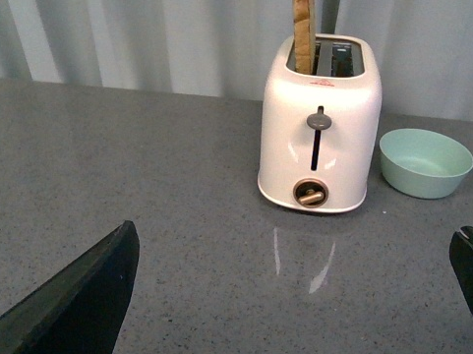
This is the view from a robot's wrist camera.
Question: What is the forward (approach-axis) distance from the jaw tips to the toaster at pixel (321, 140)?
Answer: 10.9 inches

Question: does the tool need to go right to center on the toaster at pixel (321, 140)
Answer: yes

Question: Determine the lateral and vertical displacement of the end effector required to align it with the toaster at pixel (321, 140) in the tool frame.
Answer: right 2.3 inches / down 4.6 inches

